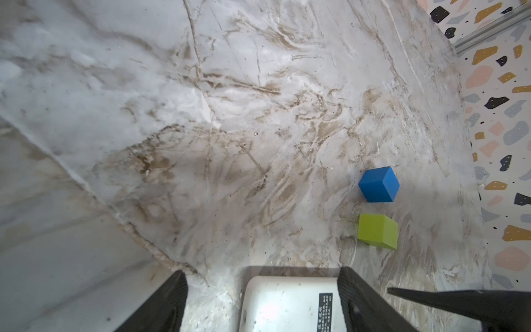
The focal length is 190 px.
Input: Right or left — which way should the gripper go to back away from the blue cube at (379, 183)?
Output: left
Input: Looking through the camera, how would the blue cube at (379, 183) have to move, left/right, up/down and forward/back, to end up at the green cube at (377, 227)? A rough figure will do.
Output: 8 millimeters to the left, then 46 millimeters down, then 9 millimeters back
